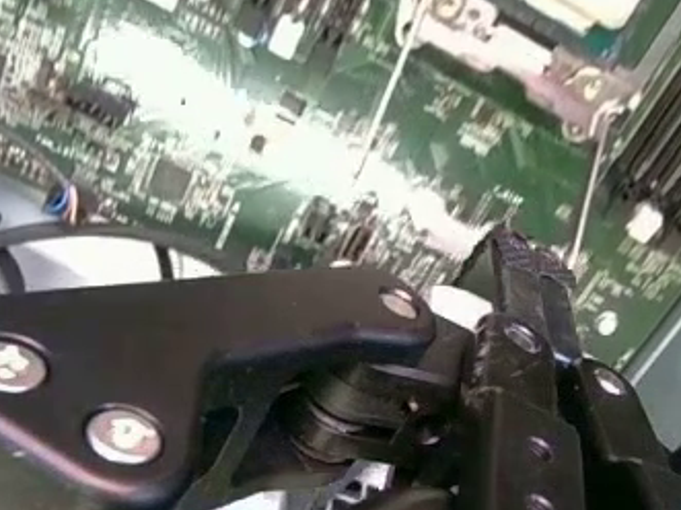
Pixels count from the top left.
1. Find the real distance, not the image one, between pixel 422,430 and the cpu cover at pixel 542,58. Use a full sentence.
Taking depth into account, pixel 422,430 and the cpu cover at pixel 542,58 are 14.6 cm apart.
2. Please determine how far apart pixel 11,235 and pixel 638,484 are. Use a full sentence.
A string stretched from pixel 11,235 to pixel 638,484 would measure 21.4 cm.
3. The cpu cover at pixel 542,58 or pixel 422,430: which one is nearer the camera? Use a full sentence.
Checking the cpu cover at pixel 542,58 against pixel 422,430, the one with less depth is pixel 422,430.
4. Which is nearer to us in this shot, pixel 118,268 or pixel 385,163? Use a full sentence.
Comparing pixel 118,268 and pixel 385,163, the smaller distance from the camera belongs to pixel 385,163.
